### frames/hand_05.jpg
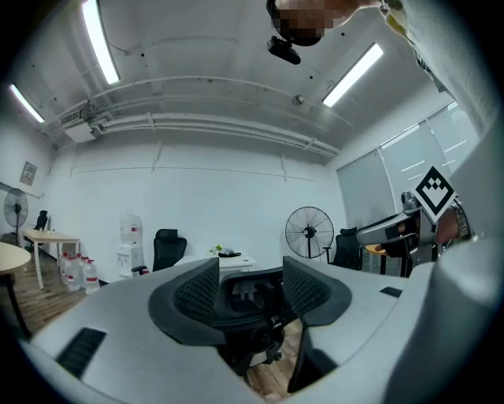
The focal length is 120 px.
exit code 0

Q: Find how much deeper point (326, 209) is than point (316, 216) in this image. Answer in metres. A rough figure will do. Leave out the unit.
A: 1.0
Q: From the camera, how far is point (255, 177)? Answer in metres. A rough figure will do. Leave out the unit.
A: 2.5
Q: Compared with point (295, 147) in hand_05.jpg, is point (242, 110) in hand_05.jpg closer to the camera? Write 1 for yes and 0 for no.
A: 1
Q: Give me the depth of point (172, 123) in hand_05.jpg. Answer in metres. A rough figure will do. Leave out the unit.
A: 1.7
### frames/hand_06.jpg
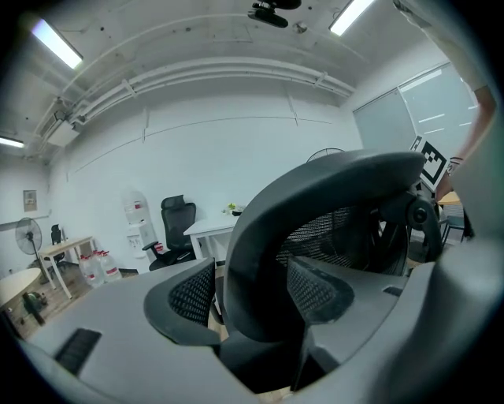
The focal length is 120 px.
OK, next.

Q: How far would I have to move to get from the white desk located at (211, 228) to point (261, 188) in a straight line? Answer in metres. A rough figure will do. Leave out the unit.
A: 1.0
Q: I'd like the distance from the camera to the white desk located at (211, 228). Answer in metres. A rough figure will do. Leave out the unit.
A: 1.2
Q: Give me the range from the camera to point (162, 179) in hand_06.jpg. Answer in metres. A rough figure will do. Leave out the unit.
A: 1.6
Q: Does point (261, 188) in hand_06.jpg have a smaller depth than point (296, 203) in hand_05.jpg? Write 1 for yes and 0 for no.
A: 1
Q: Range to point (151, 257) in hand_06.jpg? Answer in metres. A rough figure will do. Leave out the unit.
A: 1.3
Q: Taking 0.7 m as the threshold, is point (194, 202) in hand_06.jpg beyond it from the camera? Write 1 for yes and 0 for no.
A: 1
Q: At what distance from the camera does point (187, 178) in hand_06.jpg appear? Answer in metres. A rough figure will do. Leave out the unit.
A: 1.7
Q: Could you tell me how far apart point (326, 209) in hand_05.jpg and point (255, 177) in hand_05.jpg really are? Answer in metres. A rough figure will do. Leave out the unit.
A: 2.0
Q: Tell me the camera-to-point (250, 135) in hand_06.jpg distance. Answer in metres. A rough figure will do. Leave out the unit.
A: 1.8
